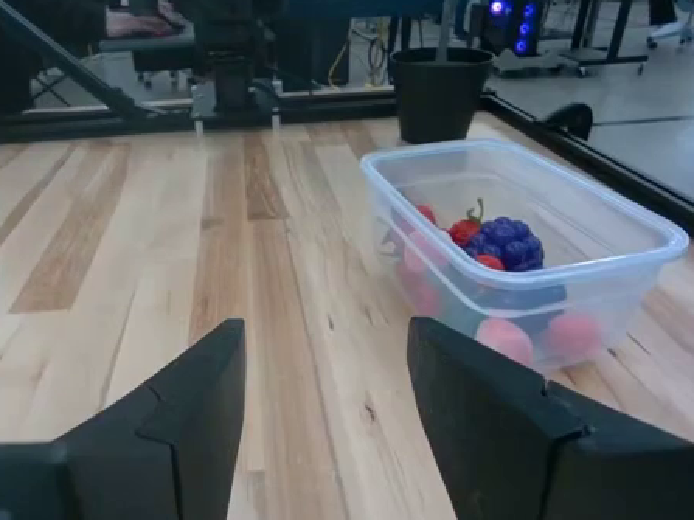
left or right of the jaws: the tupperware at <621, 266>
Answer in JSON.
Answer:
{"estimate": "right"}
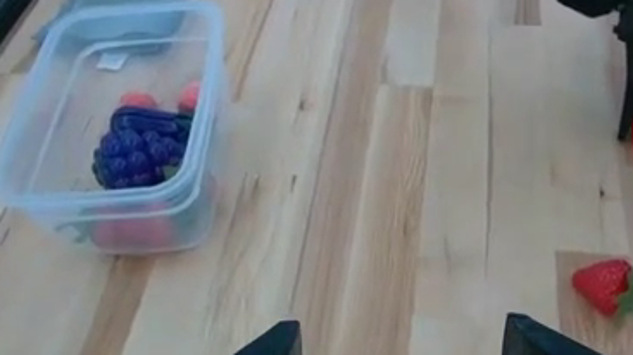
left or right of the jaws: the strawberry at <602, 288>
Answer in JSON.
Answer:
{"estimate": "right"}
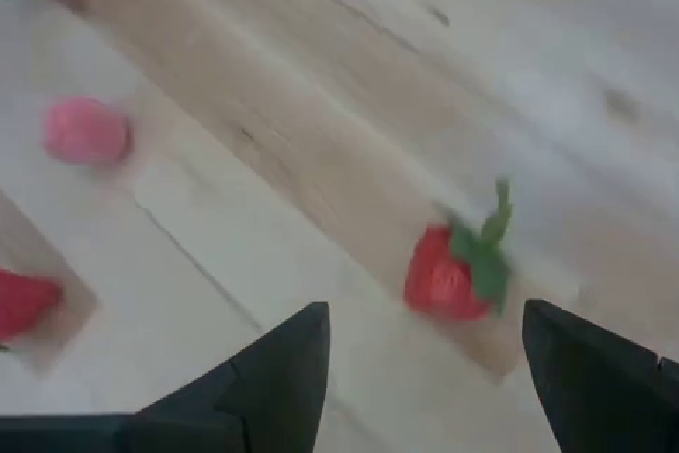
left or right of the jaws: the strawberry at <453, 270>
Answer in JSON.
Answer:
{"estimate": "right"}
